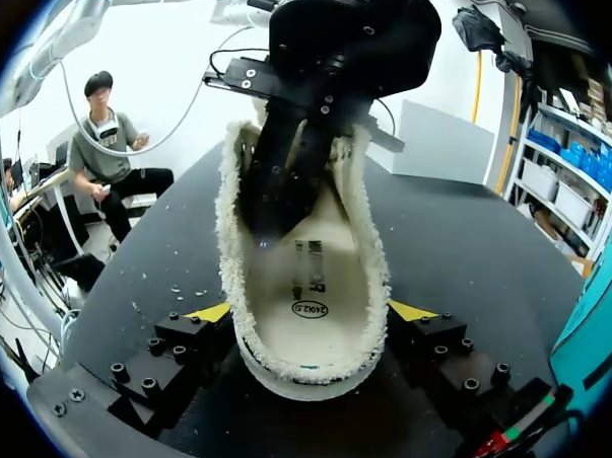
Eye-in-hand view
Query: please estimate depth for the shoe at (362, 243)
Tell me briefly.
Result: Depth: 9.7 cm.
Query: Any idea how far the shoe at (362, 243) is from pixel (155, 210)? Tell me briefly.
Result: Close to 25.6 cm.
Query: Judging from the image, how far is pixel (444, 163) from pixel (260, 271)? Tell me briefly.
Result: Estimated: 42.1 cm.
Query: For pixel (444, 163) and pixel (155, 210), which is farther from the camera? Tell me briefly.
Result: I think pixel (444, 163).
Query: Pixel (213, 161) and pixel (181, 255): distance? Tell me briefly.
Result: I'd say 30.0 cm.
